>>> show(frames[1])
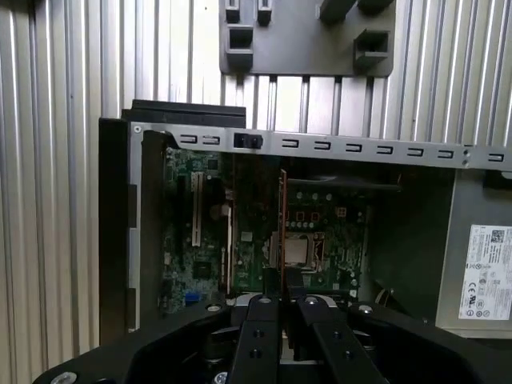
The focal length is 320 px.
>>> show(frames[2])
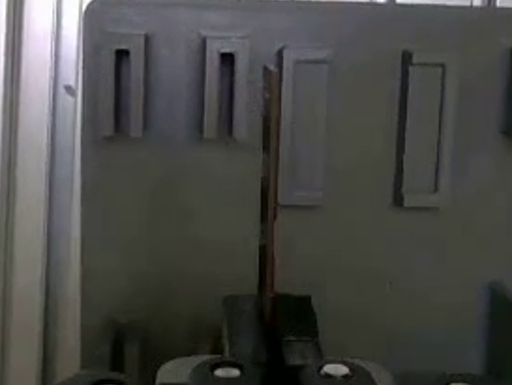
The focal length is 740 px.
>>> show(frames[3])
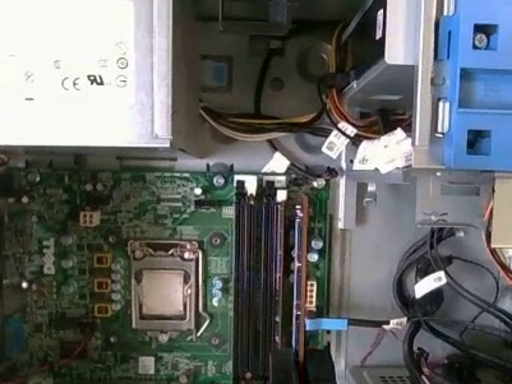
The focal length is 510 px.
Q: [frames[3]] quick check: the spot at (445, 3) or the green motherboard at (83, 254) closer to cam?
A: the spot at (445, 3)
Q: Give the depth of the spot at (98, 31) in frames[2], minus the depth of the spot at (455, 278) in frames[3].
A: -4.9 in
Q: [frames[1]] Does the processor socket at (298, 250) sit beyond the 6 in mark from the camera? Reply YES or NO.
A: YES
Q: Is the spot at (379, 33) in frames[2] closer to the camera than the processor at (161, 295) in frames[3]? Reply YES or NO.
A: YES
